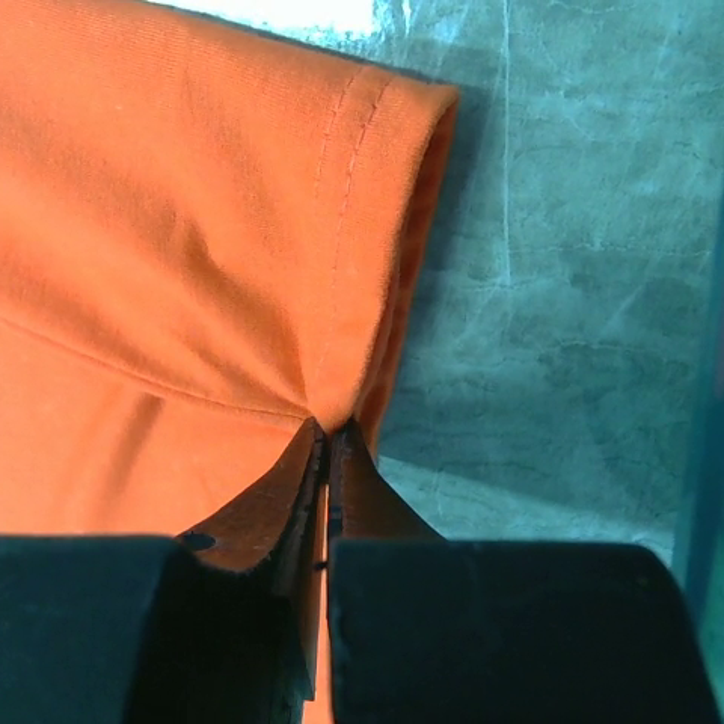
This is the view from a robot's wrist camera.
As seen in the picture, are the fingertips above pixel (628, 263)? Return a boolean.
false
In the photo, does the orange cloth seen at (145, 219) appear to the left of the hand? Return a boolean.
true
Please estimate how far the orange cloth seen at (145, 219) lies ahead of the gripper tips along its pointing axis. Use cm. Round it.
3 cm
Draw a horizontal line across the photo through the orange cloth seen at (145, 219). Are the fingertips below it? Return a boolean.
true
